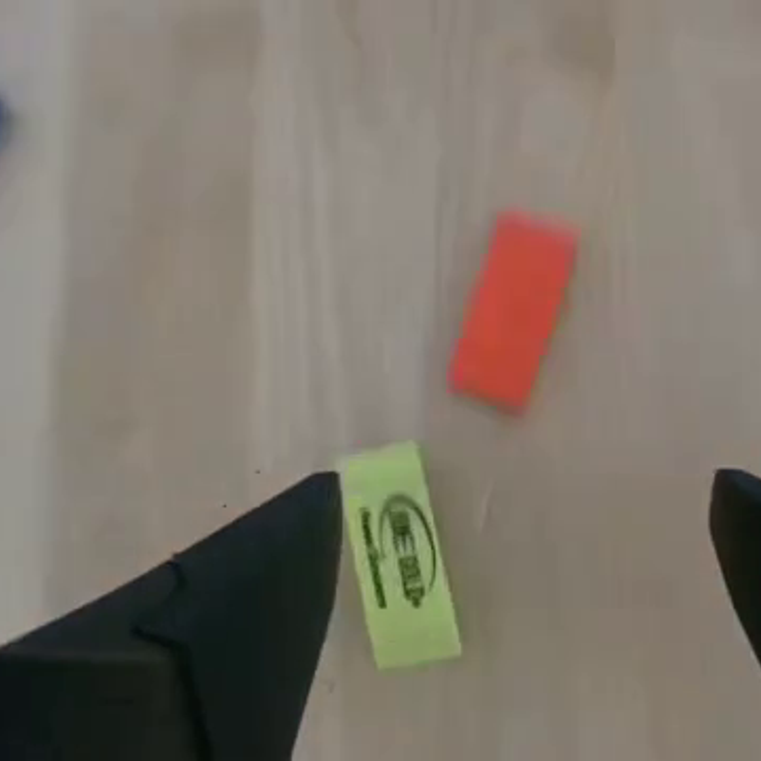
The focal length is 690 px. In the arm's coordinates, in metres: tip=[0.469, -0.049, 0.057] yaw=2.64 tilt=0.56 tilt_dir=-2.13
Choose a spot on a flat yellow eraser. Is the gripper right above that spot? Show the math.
Flat yellow eraser: at (400, 554)
Going straight down, the gripper lands at: (504, 515)
Gap right in the picture ≈ -0.025 m
Gap up in the picture ≈ -0.009 m
Picture right, in the arm's axes = (cos(yaw), sin(yaw)) = (cos(2.64), sin(2.64)) = (-0.877, 0.481)
Picture up, in the arm's axes = (-sin(yaw), cos(yaw)) = (-0.481, -0.877)
Move = gap right × picture right + gap up × picture up = -0.025 × (-0.877, 0.481) + (-0.009) × (-0.481, -0.877) = (0.026, -0.004) m
Goal = tip + move = (0.469, -0.049) + (0.026, -0.004) = (0.495, -0.053) m
Distance to move = √(0.026² + (-0.004)²) = 0.026 m
Lined up (within 0.02 m)? 0.026 ≥ 0.02, so no
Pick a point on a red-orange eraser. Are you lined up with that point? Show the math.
Red-orange eraser: at (514, 311)
Going straight down, the gripper lands at: (504, 515)
Gap right in the picture ≈ 0.002 m
Gap up in the picture ≈ 0.048 m
Picture right, in the arm's axes = (cos(yaw), sin(yaw)) = (cos(2.64), sin(2.64)) = (-0.877, 0.481)
Picture up, in the arm's axes = (-sin(yaw), cos(yaw)) = (-0.481, -0.877)
Move = gap right × picture right + gap up × picture up = 0.002 × (-0.877, 0.481) + 0.048 × (-0.481, -0.877) = (-0.025, -0.041) m
Goal = tip + move = (0.469, -0.049) + (-0.025, -0.041) = (0.444, -0.090) m
Distance to move = √((-0.025)² + (-0.041)²) = 0.048 m
Lined up (within 0.02 m)? 0.048 ≥ 0.02, so no
